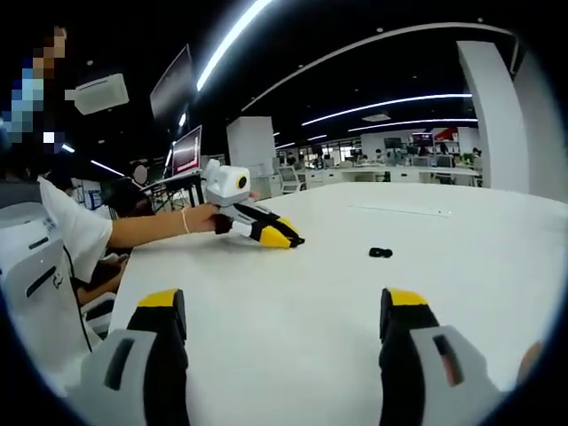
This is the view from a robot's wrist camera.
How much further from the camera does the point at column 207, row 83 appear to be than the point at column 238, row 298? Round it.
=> around 2.6 metres
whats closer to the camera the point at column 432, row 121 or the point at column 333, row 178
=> the point at column 333, row 178
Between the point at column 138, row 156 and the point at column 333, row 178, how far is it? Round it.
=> around 5.6 metres
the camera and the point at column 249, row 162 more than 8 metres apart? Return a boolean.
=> false
